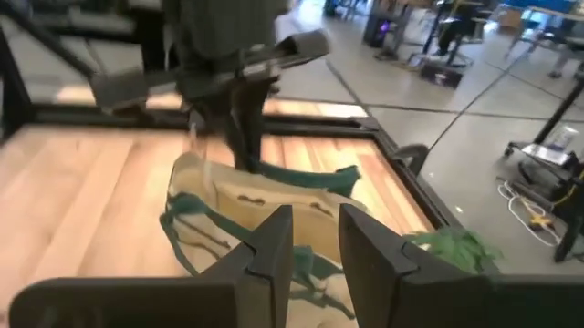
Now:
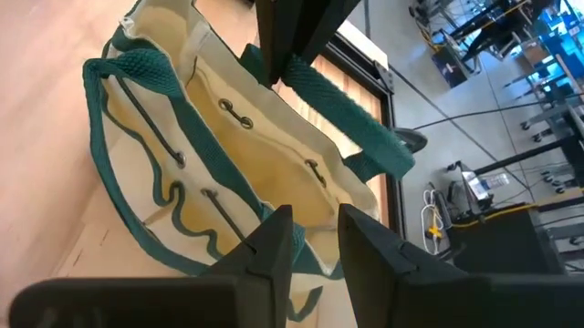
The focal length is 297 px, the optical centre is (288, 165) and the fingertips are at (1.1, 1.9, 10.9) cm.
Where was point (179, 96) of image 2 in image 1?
[210, 211]
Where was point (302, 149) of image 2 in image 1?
[303, 199]
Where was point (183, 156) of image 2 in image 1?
[228, 242]
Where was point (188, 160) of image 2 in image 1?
[231, 243]
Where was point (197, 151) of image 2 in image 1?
[234, 235]
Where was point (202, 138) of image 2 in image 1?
[233, 228]
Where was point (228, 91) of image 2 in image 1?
[240, 189]
